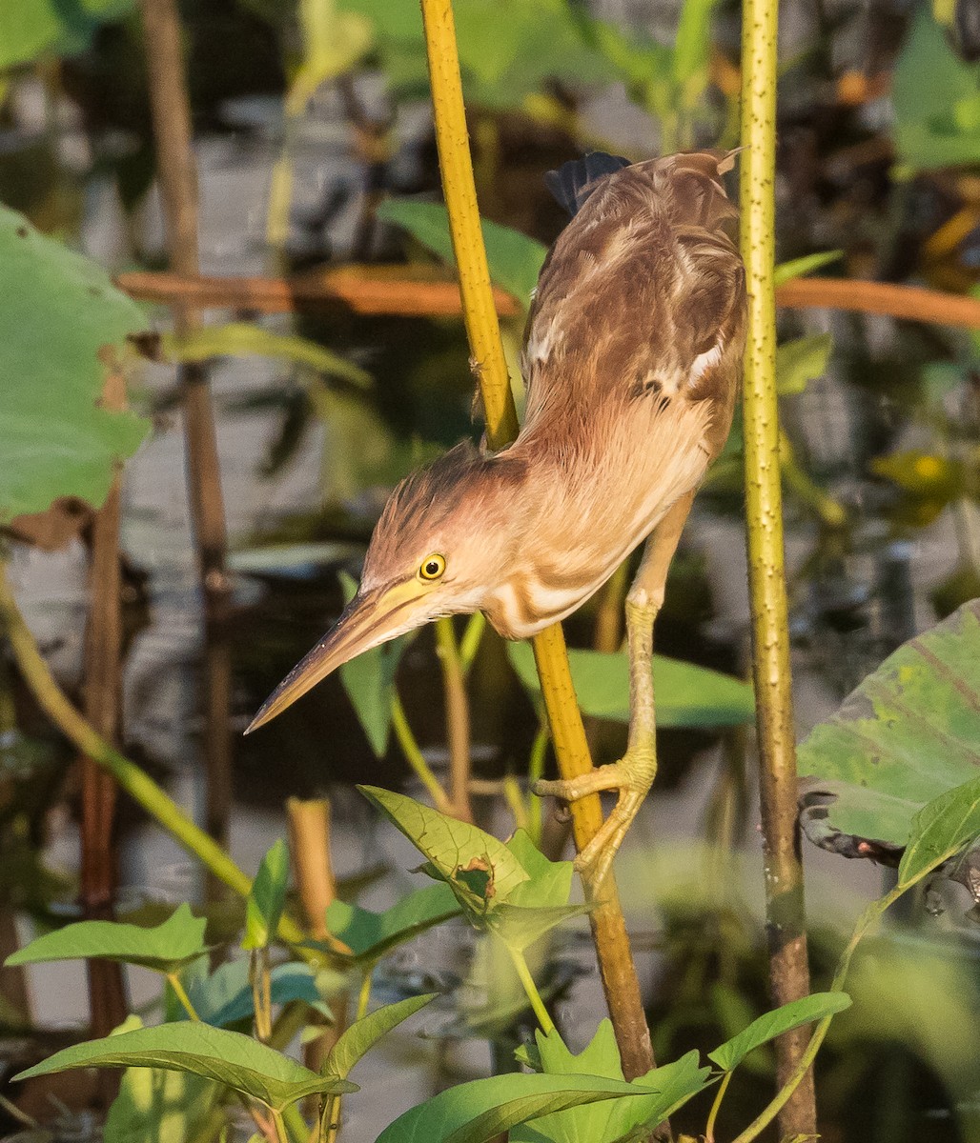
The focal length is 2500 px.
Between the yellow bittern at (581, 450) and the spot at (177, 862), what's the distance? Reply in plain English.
Around 347 millimeters.
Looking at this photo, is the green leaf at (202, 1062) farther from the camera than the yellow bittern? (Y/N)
N.
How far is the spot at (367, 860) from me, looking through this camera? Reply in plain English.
It's roughly 924 millimeters from the lens.
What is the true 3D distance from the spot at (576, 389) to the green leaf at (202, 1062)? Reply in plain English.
Just about 209 millimeters.
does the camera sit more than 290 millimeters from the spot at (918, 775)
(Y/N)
Y.
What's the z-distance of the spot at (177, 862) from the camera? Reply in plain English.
Estimated at 928 millimeters.
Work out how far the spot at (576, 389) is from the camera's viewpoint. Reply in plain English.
The camera is 662 millimeters from the spot at (576, 389).
